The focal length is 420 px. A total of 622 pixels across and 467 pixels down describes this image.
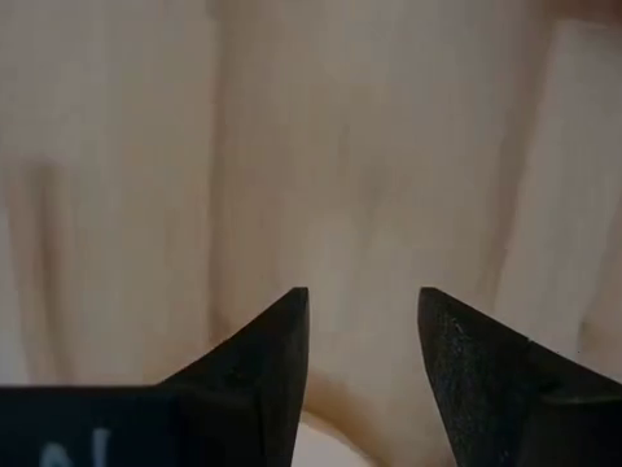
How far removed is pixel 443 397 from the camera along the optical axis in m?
0.087

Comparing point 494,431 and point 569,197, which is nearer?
point 494,431

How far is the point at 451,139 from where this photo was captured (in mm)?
185

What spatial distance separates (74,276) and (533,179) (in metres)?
0.218

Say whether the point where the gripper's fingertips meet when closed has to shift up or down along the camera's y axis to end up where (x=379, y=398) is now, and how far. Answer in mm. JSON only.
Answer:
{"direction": "down", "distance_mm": 68}

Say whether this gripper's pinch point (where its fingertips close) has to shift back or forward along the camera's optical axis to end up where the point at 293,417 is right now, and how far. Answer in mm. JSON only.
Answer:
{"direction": "back", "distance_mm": 23}

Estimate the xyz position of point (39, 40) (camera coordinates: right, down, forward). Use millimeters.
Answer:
(-108, -77, 172)

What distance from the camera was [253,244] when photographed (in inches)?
7.73

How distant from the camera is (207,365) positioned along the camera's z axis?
0.067 m

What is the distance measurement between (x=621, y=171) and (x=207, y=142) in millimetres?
192

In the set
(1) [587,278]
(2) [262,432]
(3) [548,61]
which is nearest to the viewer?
(2) [262,432]

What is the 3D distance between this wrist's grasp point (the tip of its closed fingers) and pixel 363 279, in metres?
0.094

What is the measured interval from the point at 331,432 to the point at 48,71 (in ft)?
0.706

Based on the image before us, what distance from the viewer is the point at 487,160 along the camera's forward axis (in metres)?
0.188

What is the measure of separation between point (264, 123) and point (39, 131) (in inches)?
3.72

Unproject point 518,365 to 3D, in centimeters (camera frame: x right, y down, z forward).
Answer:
(3.3, 2.1, 6.4)

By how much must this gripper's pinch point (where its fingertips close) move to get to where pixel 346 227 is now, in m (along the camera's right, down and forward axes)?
(0.001, -0.023, 0.087)

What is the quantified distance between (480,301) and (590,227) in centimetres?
6.4

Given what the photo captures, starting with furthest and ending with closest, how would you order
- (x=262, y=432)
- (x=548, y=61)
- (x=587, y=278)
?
(x=587, y=278), (x=548, y=61), (x=262, y=432)

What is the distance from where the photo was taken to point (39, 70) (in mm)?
175

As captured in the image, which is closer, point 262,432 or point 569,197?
point 262,432

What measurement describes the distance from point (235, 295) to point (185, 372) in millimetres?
139

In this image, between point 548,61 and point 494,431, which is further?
point 548,61

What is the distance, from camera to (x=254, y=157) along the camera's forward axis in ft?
0.610

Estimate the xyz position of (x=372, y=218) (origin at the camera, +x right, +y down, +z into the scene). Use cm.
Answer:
(2.9, -0.7, 19.4)

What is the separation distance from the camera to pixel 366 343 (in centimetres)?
21.1

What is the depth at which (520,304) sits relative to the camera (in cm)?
20.8
